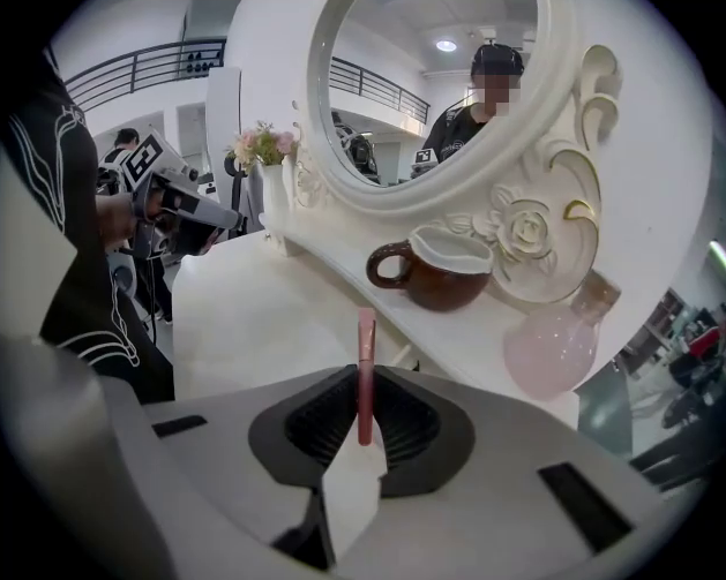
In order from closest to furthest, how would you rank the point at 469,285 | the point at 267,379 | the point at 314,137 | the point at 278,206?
the point at 469,285, the point at 267,379, the point at 314,137, the point at 278,206

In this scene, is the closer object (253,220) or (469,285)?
(469,285)

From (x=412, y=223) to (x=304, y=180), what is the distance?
336mm

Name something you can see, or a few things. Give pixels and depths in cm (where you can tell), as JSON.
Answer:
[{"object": "slim pink makeup stick", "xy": [366, 340]}, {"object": "brown cup", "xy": [439, 272], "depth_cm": 14.4}]

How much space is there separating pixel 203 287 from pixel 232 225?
272 mm

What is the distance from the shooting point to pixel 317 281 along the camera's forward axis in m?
0.37

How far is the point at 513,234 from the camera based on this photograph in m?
0.15

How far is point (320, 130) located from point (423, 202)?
0.33 m

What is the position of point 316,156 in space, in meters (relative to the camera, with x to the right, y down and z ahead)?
(-0.108, -0.308, 0.336)

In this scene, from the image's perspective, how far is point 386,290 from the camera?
209mm

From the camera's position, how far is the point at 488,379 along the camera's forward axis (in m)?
0.12

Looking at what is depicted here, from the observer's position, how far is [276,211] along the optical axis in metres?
0.53

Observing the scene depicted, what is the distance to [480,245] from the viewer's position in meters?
0.17

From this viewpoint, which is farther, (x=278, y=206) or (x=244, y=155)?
(x=278, y=206)

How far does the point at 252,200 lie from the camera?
113.6cm

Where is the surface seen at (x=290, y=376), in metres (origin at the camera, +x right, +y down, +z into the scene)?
(-0.096, 0.115, 0.210)

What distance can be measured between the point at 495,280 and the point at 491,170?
0.13 m

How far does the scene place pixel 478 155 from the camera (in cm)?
13.8
